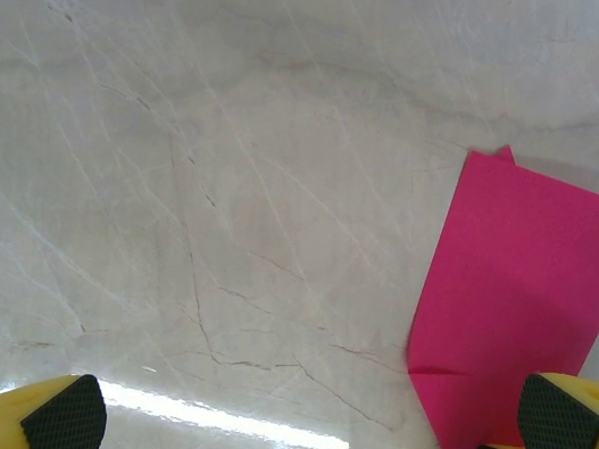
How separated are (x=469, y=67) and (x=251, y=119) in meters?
0.095

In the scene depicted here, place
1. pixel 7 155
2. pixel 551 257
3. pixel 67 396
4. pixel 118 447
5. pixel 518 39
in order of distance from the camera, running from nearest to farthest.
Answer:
pixel 67 396 < pixel 7 155 < pixel 118 447 < pixel 518 39 < pixel 551 257

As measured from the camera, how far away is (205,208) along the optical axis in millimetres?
161

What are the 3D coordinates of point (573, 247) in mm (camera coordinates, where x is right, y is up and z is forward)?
(135, -11, 217)

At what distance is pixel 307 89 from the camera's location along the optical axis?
165mm

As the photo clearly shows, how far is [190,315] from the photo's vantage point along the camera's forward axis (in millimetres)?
165

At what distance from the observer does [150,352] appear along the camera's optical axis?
163 millimetres

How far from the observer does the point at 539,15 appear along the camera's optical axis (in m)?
0.190

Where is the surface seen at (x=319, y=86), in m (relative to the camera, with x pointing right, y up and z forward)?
(0.008, 0.051, 0.166)

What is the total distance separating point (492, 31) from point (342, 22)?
6.8cm

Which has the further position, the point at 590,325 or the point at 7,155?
the point at 590,325

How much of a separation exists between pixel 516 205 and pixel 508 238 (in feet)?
0.051

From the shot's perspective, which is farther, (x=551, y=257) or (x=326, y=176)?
(x=551, y=257)

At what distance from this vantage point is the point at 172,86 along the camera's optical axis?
151 mm

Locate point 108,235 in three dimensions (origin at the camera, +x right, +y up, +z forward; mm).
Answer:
(-65, -4, 152)

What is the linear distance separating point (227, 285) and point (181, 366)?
35 millimetres

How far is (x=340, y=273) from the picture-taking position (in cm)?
18.1

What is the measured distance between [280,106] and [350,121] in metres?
0.028

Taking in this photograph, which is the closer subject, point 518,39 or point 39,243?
point 39,243

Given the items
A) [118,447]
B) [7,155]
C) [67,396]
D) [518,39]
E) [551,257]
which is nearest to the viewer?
[67,396]

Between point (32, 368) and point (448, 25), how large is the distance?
20.0 centimetres

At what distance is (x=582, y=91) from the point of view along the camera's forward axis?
0.668ft

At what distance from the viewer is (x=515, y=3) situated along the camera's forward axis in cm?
18.5
